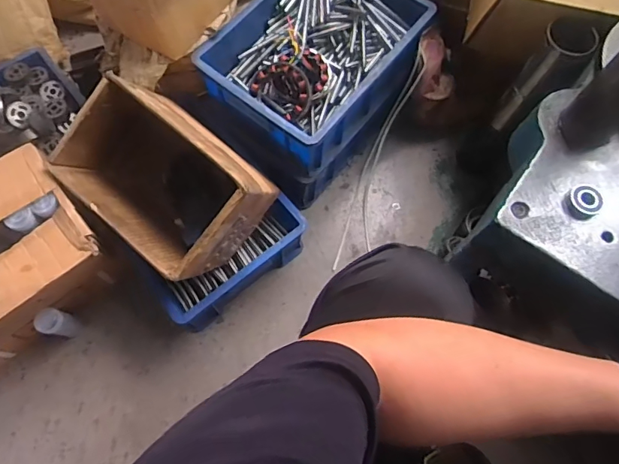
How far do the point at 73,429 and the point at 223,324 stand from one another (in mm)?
340

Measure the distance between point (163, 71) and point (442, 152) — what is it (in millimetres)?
673

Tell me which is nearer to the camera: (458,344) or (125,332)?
(458,344)

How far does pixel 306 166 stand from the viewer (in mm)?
891

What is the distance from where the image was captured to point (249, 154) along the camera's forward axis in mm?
989

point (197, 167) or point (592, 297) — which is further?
point (197, 167)

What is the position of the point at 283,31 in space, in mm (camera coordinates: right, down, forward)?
(-54, -417, 929)

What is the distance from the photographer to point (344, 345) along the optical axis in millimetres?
366

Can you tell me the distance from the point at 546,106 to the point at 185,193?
2.077 ft

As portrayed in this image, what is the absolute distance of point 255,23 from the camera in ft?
3.00

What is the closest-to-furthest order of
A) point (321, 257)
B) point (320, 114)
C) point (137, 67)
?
1. point (137, 67)
2. point (320, 114)
3. point (321, 257)

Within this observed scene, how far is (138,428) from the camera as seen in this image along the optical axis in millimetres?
900

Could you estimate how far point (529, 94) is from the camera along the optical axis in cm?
82.5

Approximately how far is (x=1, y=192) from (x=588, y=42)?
1001mm

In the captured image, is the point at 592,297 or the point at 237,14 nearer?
the point at 592,297

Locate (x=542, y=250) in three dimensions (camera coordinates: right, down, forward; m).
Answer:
(0.275, 0.021, 0.559)

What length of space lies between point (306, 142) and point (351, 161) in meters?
0.33

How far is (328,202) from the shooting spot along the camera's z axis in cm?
107.6

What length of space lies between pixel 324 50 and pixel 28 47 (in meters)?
0.71

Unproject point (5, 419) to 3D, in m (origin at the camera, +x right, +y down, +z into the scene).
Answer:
(-0.583, 0.358, 0.887)

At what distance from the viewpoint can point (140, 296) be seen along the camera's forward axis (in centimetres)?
95.5

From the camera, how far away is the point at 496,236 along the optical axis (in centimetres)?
59.7

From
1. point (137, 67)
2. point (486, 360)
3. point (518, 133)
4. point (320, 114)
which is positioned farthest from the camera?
point (320, 114)
